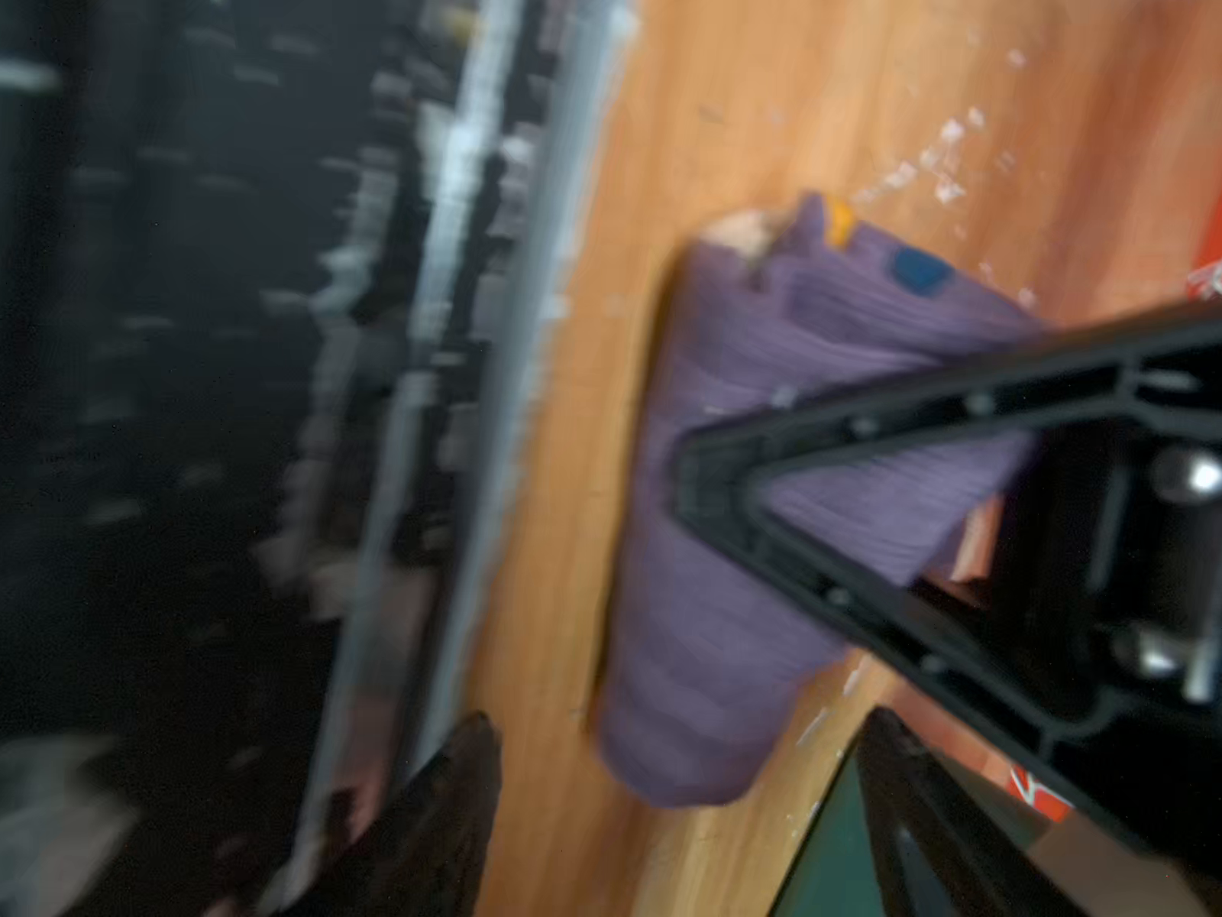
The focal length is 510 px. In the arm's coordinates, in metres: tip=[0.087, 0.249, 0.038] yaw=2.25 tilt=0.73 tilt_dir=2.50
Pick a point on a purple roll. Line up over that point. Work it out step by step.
Purple roll: at (803, 322)
Spot straight below the gripper: (667, 729)
Offset right in the image ≈ 0.019 m
Offset up in the image ≈ 0.070 m
Image right, in the arm's axes = (cos(yaw), sin(yaw)) = (cos(2.25), sin(2.25)) = (-0.628, 0.778)
Image up, in the arm's axes = (-sin(yaw), cos(yaw)) = (-0.778, -0.628)
Move = offset right × image right + offset up × image up = 0.019 × (-0.628, 0.778) + 0.070 × (-0.778, -0.628) = (-0.066, -0.029) m
Goal = tip + move = (0.087, 0.249) + (-0.066, -0.029) = (0.021, 0.220) m
Distance to move = √((-0.066)² + (-0.029)²) = 0.072 m
Lined up before the move (within 0.02 m)? 0.072 ≥ 0.02, so no
